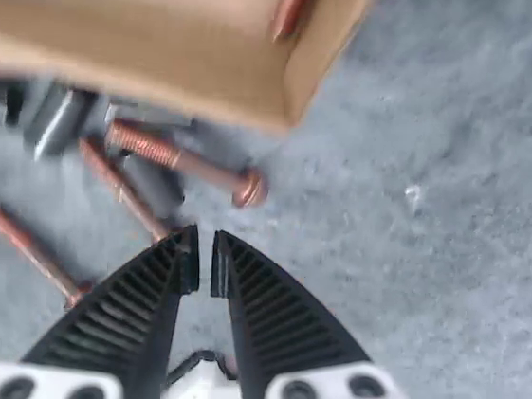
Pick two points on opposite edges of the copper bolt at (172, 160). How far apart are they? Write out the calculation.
Actual size ≈ 7.6 cm
Opposite edges: (107, 137), (267, 195)
Size in the image = √((267 − 107)² + (195 − 137)²) = 170 px
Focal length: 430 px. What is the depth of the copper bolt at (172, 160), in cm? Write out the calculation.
Distance = focal length × actual size / size in the image = 430 × 7.6 / 170 = 19.2 cm
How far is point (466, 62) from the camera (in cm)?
17.4
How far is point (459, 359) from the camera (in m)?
0.263
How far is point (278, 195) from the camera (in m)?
0.206
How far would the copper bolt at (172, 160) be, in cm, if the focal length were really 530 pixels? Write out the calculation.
Distance = focal length × actual size / size in the image = 530 × 7.6 / 170 = 23.7 cm
